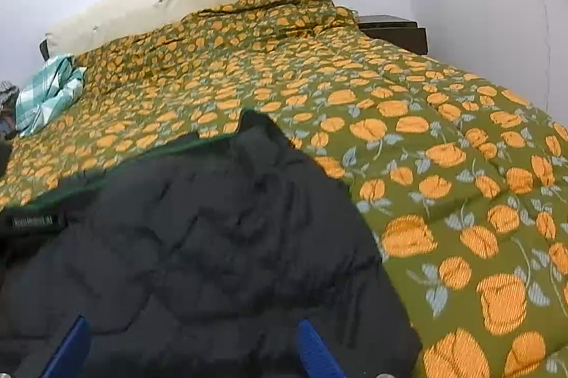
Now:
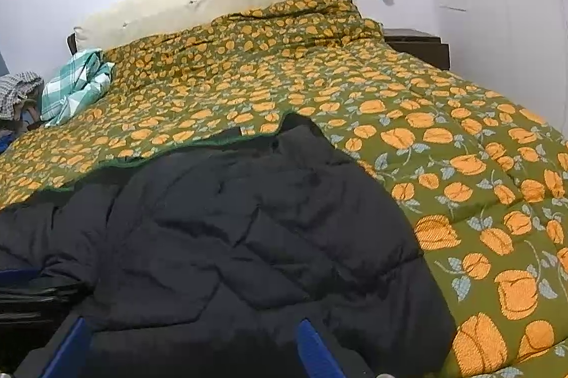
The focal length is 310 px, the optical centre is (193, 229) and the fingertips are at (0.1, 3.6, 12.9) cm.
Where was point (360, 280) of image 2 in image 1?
[303, 293]
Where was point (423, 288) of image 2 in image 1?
[377, 302]
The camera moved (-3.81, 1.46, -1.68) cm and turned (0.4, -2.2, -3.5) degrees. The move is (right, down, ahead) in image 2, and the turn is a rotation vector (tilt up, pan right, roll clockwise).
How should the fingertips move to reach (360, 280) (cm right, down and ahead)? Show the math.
Same point in image 1: (303, 293)
Lens distortion: too large to triangulate
Depth by eye ≈ 16.2 cm
Right of the camera ≈ 9.9 cm
Down from the camera ≈ 3.0 cm
From the fingertips = (right, down, depth) - fingertips = (9.9, 3.0, 16.2) - (0.1, 3.6, 12.9) = (9.8, -0.6, 3.3) cm
Would the fingertips close on that exact spot? no
